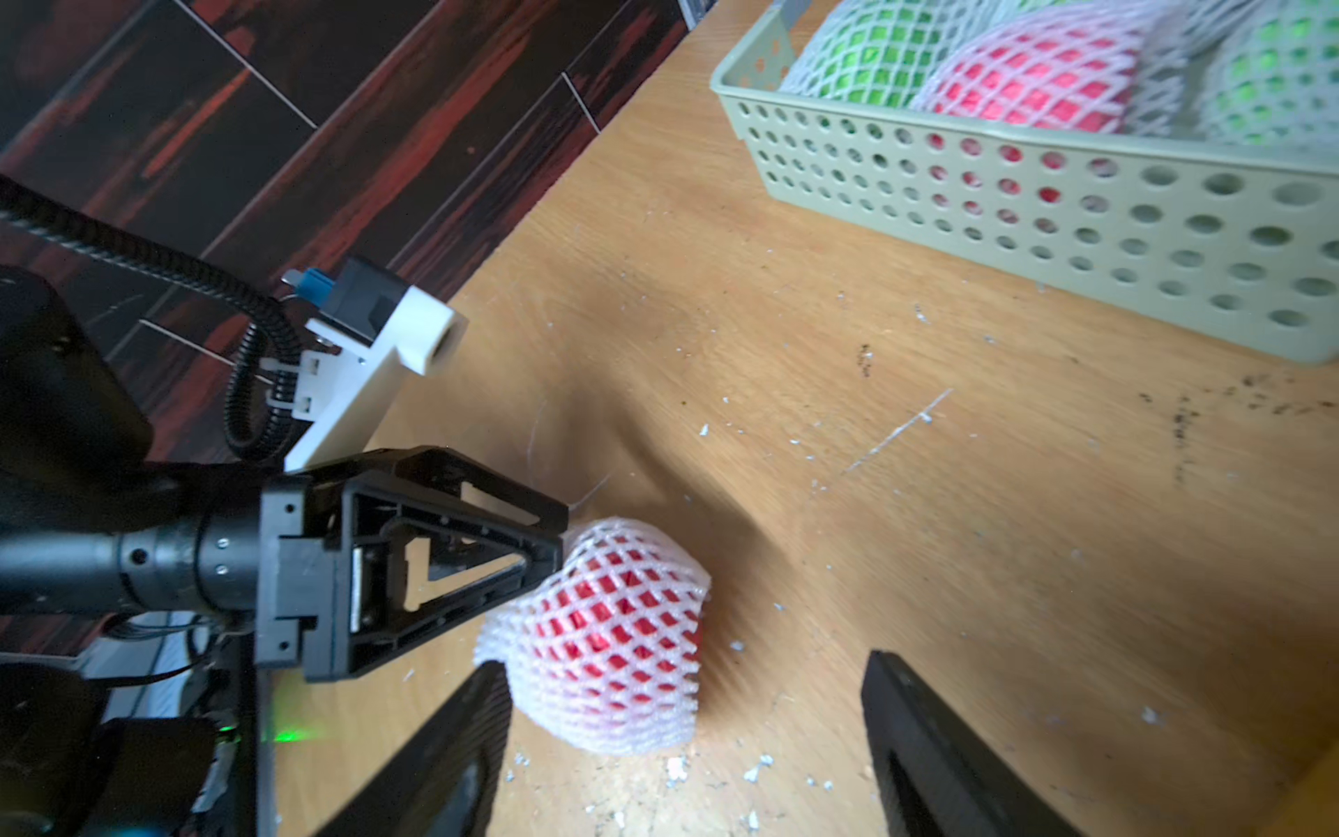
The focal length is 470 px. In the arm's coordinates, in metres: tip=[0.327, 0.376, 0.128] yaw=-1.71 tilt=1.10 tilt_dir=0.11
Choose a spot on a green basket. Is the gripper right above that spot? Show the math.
Green basket: at (1192, 234)
Spot straight below the gripper: (814, 714)
Offset right in the image ≈ 0.156 m
Offset up in the image ≈ 0.123 m
Image right, in the arm's axes = (cos(yaw), sin(yaw)) = (cos(-1.71), sin(-1.71)) = (-0.139, -0.990)
Image up, in the arm's axes = (-sin(yaw), cos(yaw)) = (0.990, -0.139)
Move = offset right × image right + offset up × image up = 0.156 × (-0.139, -0.990) + 0.123 × (0.990, -0.139) = (0.100, -0.172) m
Target = tip + move = (0.327, 0.376) + (0.100, -0.172) = (0.427, 0.204) m
Distance to move = √(0.100² + (-0.172)²) = 0.199 m
Lined up (within 0.02 m)? 0.199 ≥ 0.02, so no
